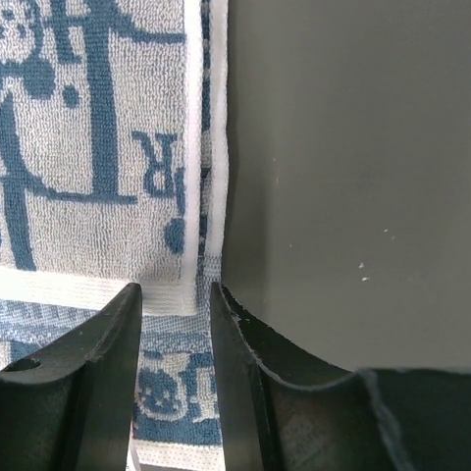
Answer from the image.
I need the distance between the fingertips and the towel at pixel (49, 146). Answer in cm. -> 7.4
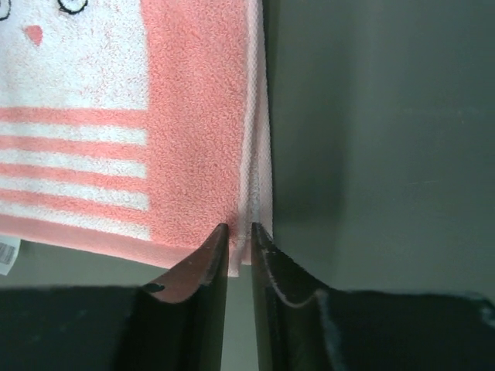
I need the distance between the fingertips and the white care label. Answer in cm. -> 18.2
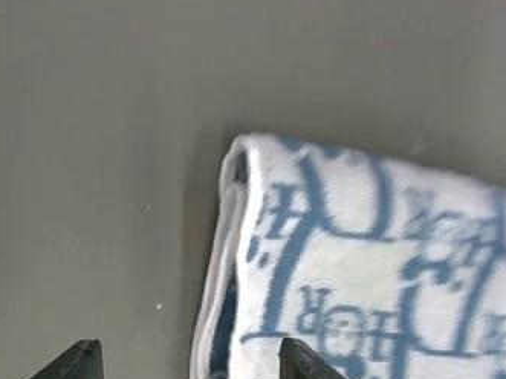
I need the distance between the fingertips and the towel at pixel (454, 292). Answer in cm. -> 20.1
